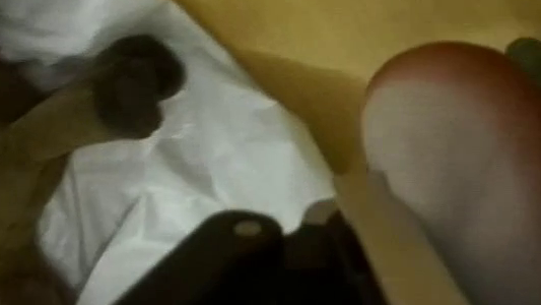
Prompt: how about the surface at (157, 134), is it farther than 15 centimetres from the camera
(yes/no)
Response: Yes.

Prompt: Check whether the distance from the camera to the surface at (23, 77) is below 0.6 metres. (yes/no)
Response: Yes.

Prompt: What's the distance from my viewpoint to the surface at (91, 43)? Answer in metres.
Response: 0.311 metres.

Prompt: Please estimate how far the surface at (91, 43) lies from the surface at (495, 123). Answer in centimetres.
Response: 22.5 centimetres.

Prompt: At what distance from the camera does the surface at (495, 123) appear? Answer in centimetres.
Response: 12.0 centimetres.

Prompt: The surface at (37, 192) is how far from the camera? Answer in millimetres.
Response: 321 millimetres.

